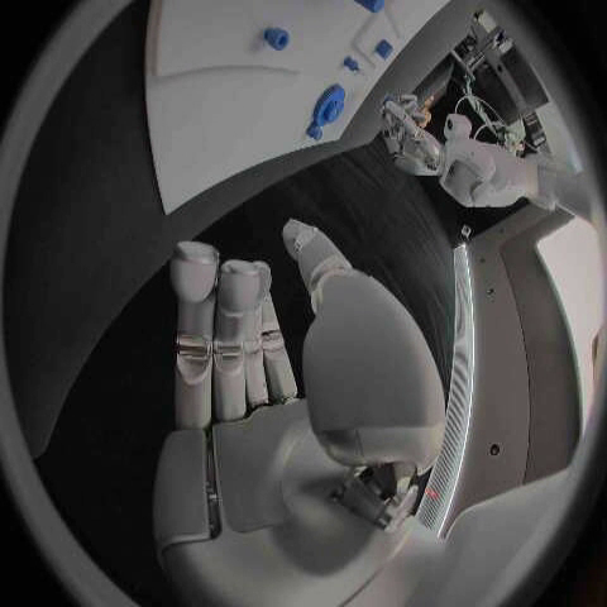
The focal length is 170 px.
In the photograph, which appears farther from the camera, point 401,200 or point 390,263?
point 401,200

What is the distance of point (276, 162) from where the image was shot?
24.9 cm

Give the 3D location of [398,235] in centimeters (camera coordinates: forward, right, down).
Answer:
(124.6, 84.2, -45.9)

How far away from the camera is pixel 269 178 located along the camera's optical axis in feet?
0.90

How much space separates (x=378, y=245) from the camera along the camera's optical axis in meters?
1.07

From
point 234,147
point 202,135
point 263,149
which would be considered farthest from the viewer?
point 263,149

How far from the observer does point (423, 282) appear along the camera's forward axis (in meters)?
1.33

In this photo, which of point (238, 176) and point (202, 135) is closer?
point (202, 135)

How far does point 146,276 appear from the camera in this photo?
16.8cm

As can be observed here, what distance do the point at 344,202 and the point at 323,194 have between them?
165 mm

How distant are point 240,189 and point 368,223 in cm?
105.3

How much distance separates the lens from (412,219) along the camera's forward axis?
1491mm

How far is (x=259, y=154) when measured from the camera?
18.9 centimetres

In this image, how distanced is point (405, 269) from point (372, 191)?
570mm

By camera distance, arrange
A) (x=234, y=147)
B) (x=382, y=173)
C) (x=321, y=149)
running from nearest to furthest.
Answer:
(x=234, y=147)
(x=321, y=149)
(x=382, y=173)

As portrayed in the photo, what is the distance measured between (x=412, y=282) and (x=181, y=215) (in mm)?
1517

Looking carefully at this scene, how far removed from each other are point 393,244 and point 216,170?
1338 mm

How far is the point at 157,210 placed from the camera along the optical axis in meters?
0.13

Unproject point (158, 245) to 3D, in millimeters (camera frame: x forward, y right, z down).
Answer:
(160, -169, -56)

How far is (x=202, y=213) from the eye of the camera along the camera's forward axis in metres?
0.20

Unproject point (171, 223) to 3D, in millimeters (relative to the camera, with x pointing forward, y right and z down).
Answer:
(157, -149, -75)

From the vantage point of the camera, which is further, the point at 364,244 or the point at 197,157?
the point at 364,244

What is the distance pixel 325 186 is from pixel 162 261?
980 millimetres
